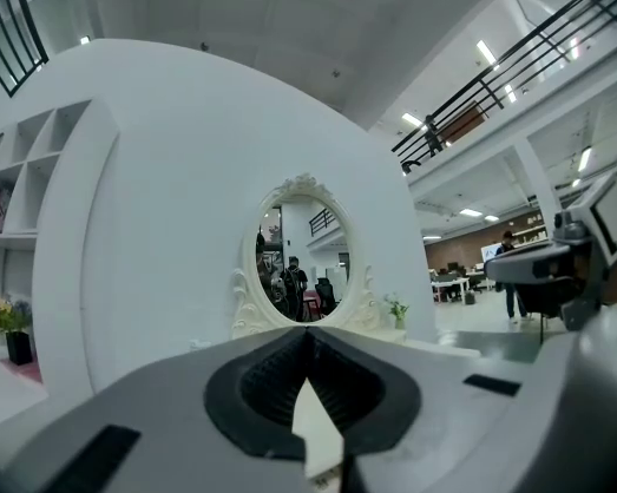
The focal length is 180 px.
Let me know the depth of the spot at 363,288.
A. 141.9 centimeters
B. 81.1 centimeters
B
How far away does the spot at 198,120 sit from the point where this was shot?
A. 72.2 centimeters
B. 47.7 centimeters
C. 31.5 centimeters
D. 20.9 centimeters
A
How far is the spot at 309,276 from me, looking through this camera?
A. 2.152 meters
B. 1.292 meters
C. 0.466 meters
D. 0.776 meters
D
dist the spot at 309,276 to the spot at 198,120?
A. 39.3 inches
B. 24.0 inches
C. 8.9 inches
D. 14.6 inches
A
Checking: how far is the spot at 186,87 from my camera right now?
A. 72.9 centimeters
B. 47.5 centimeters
A
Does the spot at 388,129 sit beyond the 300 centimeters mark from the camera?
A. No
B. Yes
B
